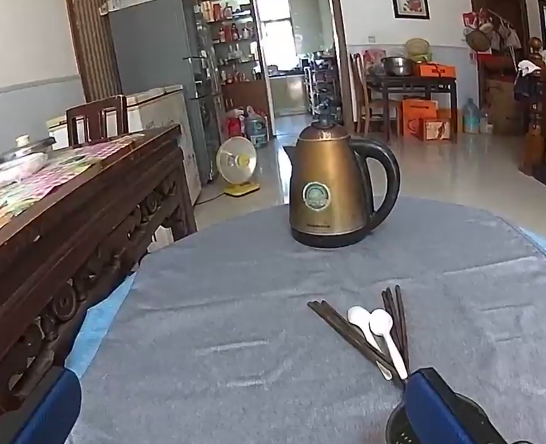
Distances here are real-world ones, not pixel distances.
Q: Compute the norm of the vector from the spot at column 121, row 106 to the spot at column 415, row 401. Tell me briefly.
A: Roughly 1.554 meters in a straight line.
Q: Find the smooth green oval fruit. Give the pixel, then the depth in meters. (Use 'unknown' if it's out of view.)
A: unknown
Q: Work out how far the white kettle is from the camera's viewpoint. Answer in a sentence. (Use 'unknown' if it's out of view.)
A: unknown
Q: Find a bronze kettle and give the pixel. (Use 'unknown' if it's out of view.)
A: column 335, row 183
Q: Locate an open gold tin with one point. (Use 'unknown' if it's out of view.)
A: unknown
